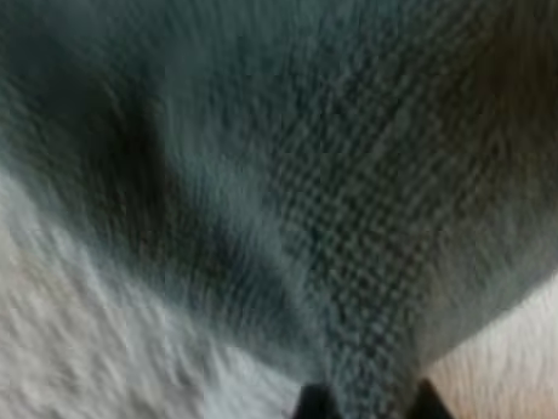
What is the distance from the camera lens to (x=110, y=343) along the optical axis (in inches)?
5.53

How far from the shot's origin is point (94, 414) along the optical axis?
14.8cm

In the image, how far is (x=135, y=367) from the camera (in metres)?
0.142

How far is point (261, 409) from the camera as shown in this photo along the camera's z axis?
0.133 metres

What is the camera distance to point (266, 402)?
132mm
